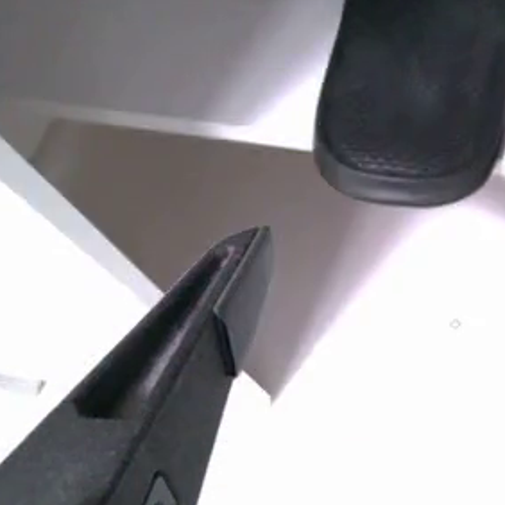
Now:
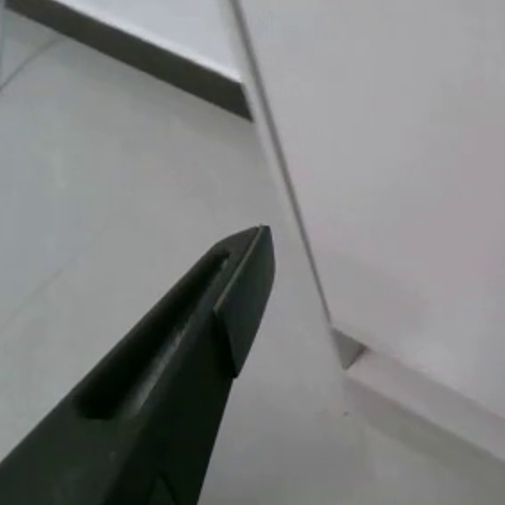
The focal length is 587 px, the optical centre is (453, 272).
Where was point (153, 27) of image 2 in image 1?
out of view
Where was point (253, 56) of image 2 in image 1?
out of view
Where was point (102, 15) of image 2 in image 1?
out of view
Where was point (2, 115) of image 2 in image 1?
out of view
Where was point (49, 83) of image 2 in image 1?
out of view
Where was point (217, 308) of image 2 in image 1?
on the gripper
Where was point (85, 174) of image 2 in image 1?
out of view
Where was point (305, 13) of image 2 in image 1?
out of view
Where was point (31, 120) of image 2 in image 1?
out of view
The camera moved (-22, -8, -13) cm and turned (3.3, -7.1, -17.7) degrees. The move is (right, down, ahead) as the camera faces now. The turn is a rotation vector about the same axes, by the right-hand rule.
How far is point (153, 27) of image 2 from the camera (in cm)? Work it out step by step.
Same point in image 1: out of view, so can't triangulate
Depth ≈ 87.3 cm
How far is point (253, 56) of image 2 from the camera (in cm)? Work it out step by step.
Same point in image 1: out of view, so can't triangulate
Depth ≈ 32.4 cm
